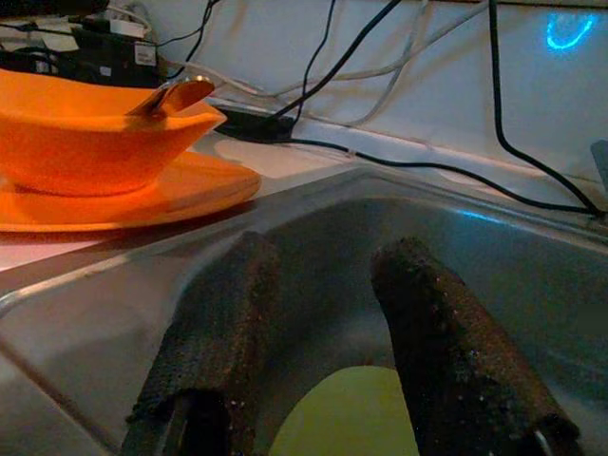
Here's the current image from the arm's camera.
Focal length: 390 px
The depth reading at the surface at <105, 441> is 4.1in.
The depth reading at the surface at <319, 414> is 11.8in.
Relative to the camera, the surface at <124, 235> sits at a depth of 8.2in.
